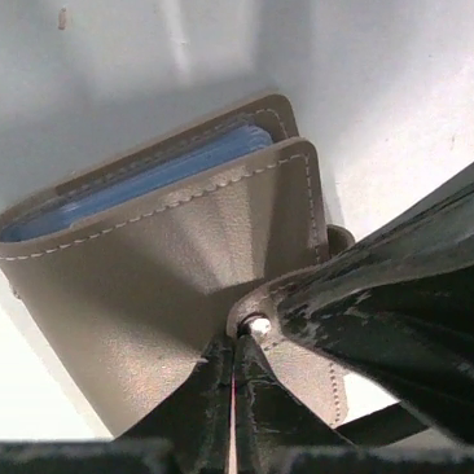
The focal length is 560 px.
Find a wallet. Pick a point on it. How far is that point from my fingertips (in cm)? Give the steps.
Where the fingertips would meet: at (235, 352), depth ~ 14.9 cm
Wallet: at (143, 250), depth ~ 12.6 cm
Ahead = object depth - fingertip depth = 12.6 - 14.9 = -2.3 cm
Right of the fingertips ~ -2.1 cm
Down from the fingertips ~ -2.6 cm
Straight-line distance = sqrt(ahead**2 + right**2 + down**2) = sqrt((-2.3)**2 + (-2.1)**2 + (-2.6)**2) = 4.1 cm
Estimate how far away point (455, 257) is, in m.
0.09
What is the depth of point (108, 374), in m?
0.14
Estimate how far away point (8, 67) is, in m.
0.11
